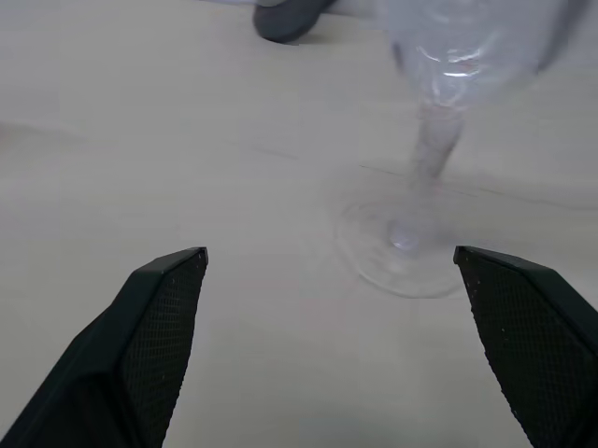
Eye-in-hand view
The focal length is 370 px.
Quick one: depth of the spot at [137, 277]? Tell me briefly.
The range from the camera to the spot at [137, 277] is 73 millimeters.
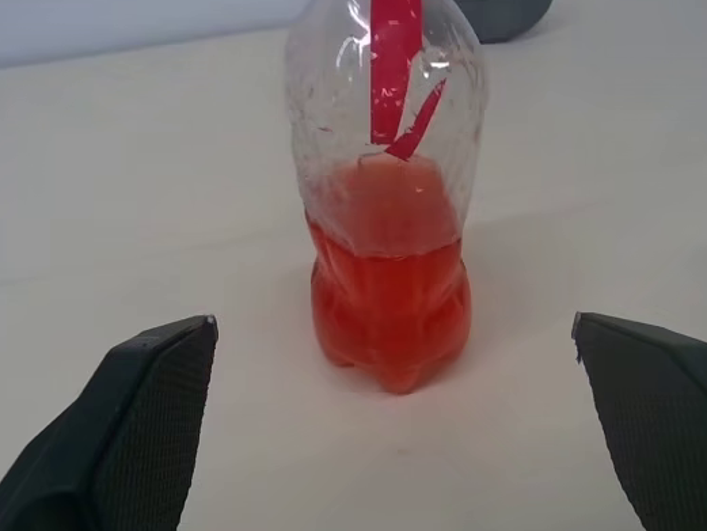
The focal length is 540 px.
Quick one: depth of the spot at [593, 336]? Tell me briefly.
The range from the camera to the spot at [593, 336] is 96 millimeters.
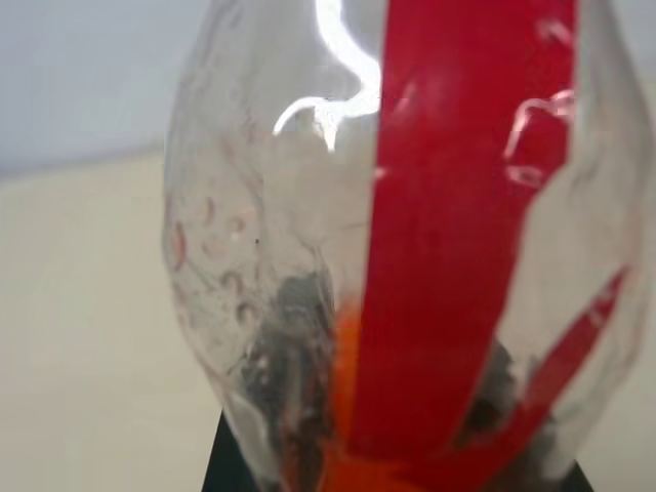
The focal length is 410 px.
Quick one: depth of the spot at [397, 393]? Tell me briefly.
The range from the camera to the spot at [397, 393] is 88 millimeters.
